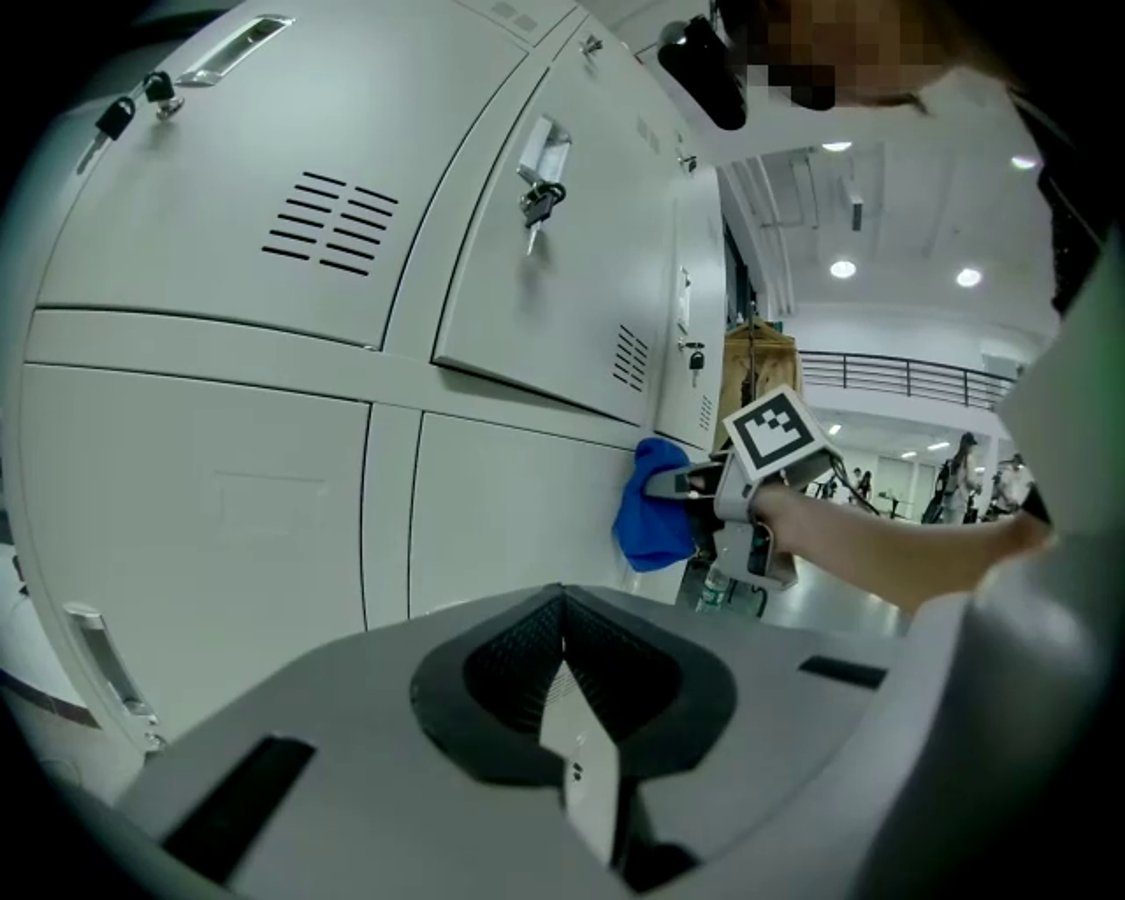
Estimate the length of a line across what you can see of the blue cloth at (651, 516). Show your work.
Real span ≈ 15.3 cm
Edge pixels: (647, 438), (655, 568)
Span in the image = √((655 - 647)² + (568 - 438)²) = 130 px
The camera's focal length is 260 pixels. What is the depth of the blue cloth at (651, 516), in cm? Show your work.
Distance from the camera = focal length × real span / span in the image = 260 × 15.3 / 130 = 30.6 cm
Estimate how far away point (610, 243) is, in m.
0.23
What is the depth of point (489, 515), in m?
0.20
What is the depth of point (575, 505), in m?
0.26
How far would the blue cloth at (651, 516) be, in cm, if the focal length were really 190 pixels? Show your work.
Distance from the camera = focal length × real span / span in the image = 190 × 15.3 / 130 = 22.4 cm
